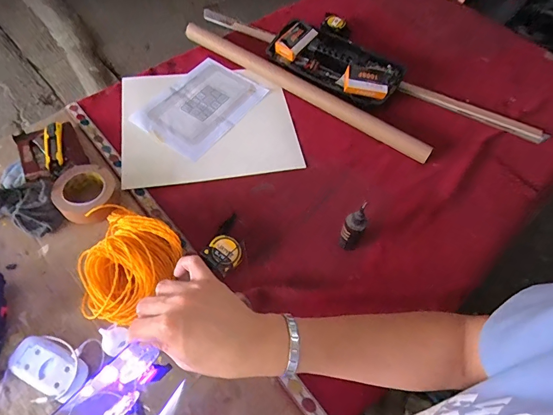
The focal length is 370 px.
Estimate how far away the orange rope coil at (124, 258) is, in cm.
66.6
